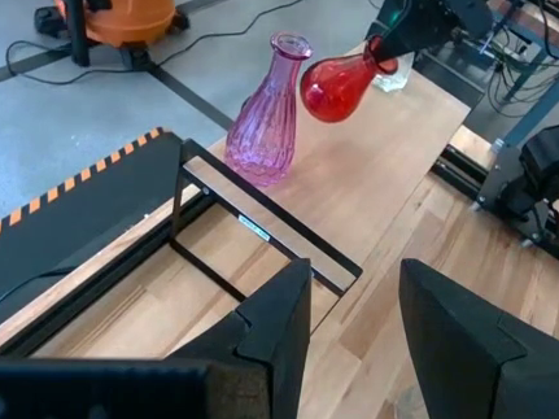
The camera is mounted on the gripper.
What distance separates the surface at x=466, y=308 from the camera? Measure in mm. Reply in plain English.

The estimated depth of the surface at x=466, y=308 from the camera is 74 mm.

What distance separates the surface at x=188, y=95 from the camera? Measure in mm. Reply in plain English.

The estimated depth of the surface at x=188, y=95 from the camera is 1952 mm.

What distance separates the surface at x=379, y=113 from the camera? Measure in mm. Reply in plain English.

The estimated depth of the surface at x=379, y=113 from the camera is 549 mm.

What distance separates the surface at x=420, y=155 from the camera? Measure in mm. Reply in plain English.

The estimated depth of the surface at x=420, y=155 from the camera is 521 mm.

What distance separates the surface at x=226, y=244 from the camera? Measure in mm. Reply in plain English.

The estimated depth of the surface at x=226, y=244 from the camera is 551 mm.

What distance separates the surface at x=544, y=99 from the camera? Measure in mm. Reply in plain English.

The estimated depth of the surface at x=544, y=99 from the camera is 1482 mm.

